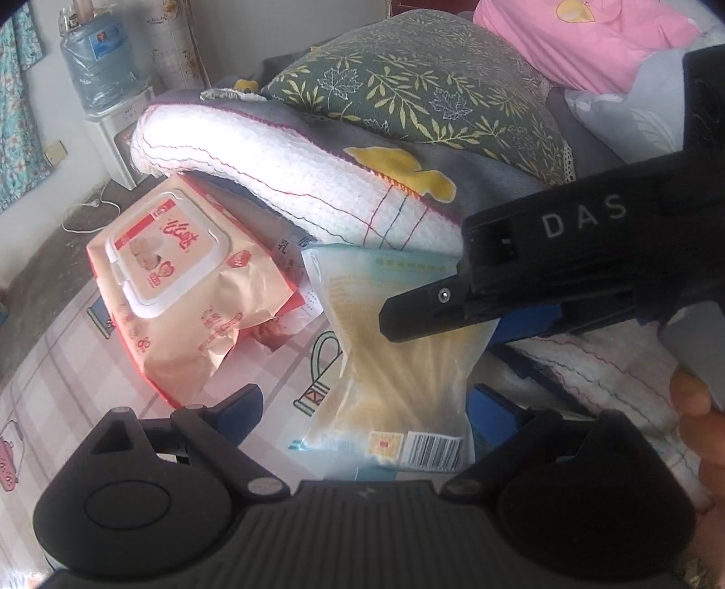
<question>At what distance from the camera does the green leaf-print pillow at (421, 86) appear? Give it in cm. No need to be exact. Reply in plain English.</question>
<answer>The green leaf-print pillow at (421, 86) sits about 20 centimetres away.</answer>
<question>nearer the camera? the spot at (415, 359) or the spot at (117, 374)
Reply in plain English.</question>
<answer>The spot at (415, 359) is nearer.</answer>
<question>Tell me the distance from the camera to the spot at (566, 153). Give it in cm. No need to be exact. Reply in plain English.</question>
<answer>Maybe 23 centimetres.</answer>
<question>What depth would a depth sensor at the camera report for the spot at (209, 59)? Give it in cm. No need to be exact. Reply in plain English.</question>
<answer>I'd say 113 centimetres.</answer>
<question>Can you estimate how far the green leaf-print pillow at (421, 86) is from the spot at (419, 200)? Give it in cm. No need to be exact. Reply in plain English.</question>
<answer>roughly 12 centimetres</answer>
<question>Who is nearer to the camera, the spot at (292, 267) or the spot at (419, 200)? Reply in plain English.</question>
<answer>The spot at (419, 200) is in front.</answer>
